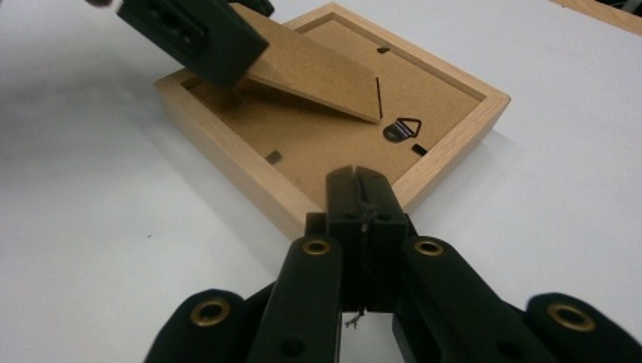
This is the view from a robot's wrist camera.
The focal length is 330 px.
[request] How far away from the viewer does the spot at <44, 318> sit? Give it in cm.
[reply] 11.8 cm.
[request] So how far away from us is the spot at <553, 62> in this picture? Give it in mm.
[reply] 230 mm.
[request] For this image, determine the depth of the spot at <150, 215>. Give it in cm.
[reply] 14.4 cm.
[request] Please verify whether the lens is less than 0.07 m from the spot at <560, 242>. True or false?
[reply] False.
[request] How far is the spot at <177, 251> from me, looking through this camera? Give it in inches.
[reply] 5.3 in.
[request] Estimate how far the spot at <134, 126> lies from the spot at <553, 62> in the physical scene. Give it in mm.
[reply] 275 mm.
